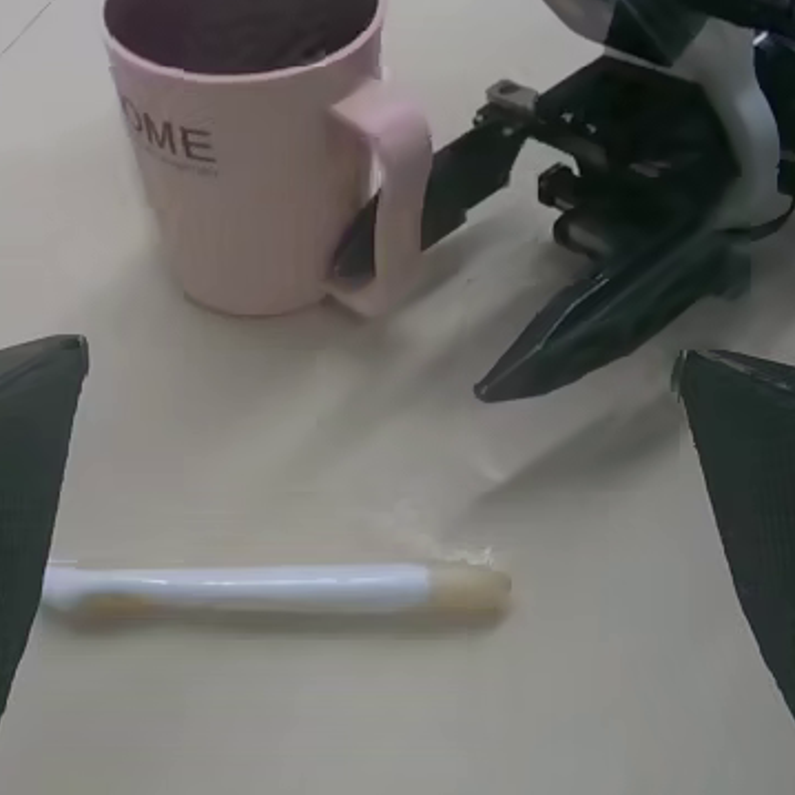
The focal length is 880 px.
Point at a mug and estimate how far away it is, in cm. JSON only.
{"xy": [249, 116], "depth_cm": 23.1}
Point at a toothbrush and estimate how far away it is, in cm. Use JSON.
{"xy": [271, 585], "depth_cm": 23.2}
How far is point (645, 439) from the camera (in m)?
0.257
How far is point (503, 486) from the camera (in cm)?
25.1
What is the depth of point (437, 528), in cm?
24.3
